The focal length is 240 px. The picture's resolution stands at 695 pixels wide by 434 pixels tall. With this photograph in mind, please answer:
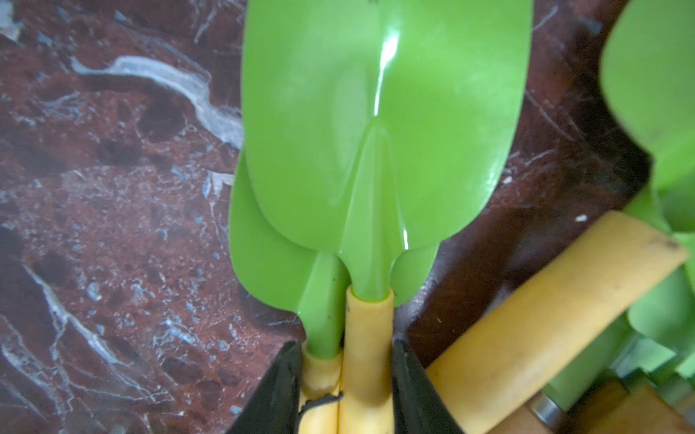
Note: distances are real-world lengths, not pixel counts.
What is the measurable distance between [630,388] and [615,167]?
0.070 meters

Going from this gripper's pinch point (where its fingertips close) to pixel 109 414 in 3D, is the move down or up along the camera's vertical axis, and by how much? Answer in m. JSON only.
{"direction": "down", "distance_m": 0.048}

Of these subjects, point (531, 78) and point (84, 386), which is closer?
point (531, 78)

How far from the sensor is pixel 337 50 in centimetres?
6.1

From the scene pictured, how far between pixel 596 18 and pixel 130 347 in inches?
8.37

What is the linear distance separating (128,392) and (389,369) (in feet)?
0.446

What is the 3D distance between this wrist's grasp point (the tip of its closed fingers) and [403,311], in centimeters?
2.8

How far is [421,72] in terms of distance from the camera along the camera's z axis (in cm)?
6.2

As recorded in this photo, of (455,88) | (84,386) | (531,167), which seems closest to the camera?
(455,88)

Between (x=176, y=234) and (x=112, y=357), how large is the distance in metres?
0.075

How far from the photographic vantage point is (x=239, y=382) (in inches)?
4.60

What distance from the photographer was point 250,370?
114 mm

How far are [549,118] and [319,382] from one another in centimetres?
11.5

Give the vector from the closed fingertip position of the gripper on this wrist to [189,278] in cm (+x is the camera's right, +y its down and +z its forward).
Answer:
(-6.6, -2.6, 0.7)

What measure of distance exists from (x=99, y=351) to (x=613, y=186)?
0.735ft

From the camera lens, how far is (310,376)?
8.8 cm

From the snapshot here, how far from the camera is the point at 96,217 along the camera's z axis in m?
0.097

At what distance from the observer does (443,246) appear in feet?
0.304

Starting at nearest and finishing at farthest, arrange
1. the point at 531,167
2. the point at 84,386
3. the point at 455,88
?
the point at 455,88 < the point at 531,167 < the point at 84,386

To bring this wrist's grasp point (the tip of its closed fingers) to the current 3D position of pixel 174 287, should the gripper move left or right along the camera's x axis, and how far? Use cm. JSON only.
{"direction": "left", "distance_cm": 7.4}

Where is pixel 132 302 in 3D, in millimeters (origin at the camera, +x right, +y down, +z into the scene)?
(-95, 36, 107)

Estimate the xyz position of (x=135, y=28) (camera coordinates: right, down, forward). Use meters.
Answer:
(-0.068, -0.056, 0.078)

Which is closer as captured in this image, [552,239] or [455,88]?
[455,88]

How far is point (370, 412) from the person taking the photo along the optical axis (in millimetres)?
82

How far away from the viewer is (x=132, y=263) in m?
0.102

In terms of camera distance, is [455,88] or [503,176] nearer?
[455,88]

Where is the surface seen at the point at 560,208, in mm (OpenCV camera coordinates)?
(77, -2, 87)
